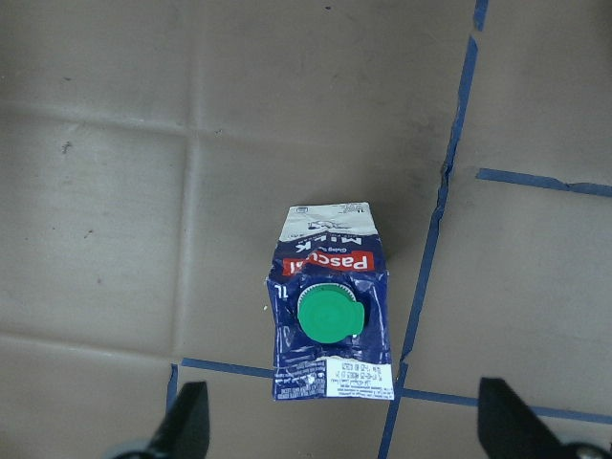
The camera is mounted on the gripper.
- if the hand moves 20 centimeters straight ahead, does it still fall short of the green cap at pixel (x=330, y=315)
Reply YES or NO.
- NO
